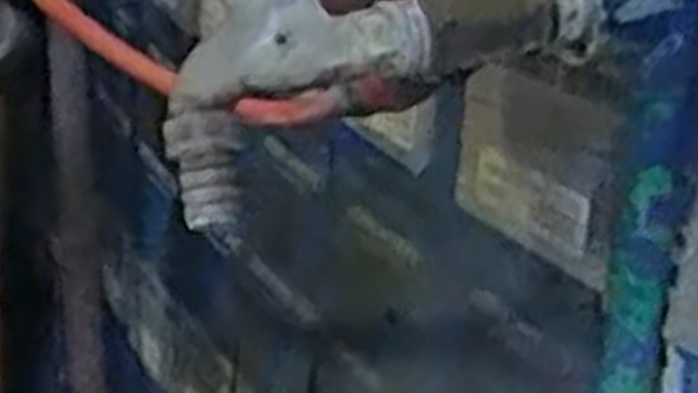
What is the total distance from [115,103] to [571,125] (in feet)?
1.94

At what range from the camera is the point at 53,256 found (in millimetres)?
1204

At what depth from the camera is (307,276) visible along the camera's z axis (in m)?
0.74

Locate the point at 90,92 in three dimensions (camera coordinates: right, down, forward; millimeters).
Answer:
(-219, -88, 1067)

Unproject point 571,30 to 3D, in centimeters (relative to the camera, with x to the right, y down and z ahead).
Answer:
(6.9, -5.1, 39.3)

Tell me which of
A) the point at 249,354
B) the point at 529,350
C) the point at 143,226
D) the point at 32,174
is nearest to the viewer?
the point at 529,350

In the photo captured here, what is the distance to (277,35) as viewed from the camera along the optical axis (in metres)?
0.36

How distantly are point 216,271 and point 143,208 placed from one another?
0.502ft

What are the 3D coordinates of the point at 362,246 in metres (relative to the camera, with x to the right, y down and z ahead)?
(0.007, 0.026, 0.669)

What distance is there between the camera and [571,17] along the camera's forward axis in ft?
1.29

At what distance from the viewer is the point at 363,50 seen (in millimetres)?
369

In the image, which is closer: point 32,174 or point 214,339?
point 214,339

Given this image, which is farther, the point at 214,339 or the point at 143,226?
the point at 143,226

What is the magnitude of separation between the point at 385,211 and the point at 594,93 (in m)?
0.19

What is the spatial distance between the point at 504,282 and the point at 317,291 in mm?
205

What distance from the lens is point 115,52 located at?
62.4cm

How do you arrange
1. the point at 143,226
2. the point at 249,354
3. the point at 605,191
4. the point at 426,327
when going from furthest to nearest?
the point at 143,226, the point at 249,354, the point at 426,327, the point at 605,191

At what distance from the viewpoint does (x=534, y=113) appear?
1.724ft

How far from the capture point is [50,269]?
123.2 centimetres

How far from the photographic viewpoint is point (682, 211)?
438 millimetres

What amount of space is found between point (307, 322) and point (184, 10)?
10.12 inches

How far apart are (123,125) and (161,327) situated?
6.48 inches

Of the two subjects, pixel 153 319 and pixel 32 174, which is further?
pixel 32 174
